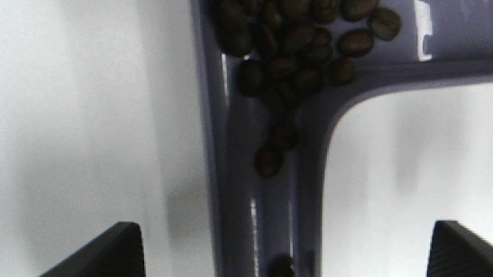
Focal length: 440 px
the dustpan at (270, 120) distance from viewpoint - 145 millimetres
TCP lateral offset to the dustpan at (270, 120) - 5 millimetres left
offset from gripper axis to the coffee bean at (297, 12) - 4 millimetres right; 60 millimetres up
fingertip plane to the coffee bean at (297, 12) - 38 millimetres
wrist-cam vertical offset from the gripper's centerline to the dustpan at (270, 120) - 26 millimetres up
